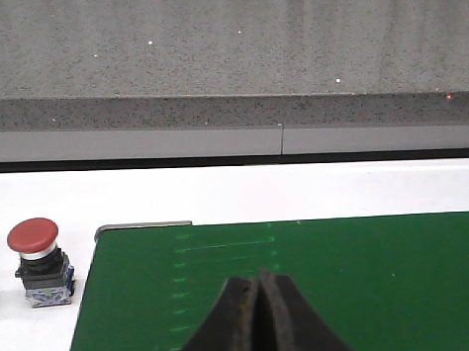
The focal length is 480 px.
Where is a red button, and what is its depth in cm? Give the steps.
Pixel: (31, 235)
Opposite edges: (8, 235), (56, 235)
Size in pixels = 56 − 8 = 48 px
Actual size ≈ 3.7 cm
Depth = focal length × actual size ÷ size in pixels = 480 × 3.7 ÷ 48 = 37.0 cm
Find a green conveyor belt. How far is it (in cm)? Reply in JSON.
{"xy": [430, 293], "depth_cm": 35.0}
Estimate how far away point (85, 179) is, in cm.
57.1
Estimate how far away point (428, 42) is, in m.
0.65
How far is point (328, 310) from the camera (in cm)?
33.8
